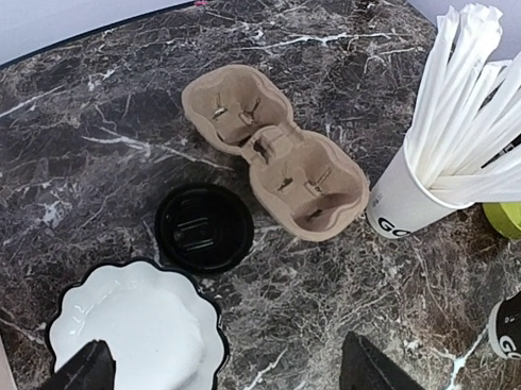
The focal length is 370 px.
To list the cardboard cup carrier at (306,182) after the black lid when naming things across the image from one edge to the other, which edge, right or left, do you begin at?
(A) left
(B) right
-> A
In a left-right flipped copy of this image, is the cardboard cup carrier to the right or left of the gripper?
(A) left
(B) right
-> A
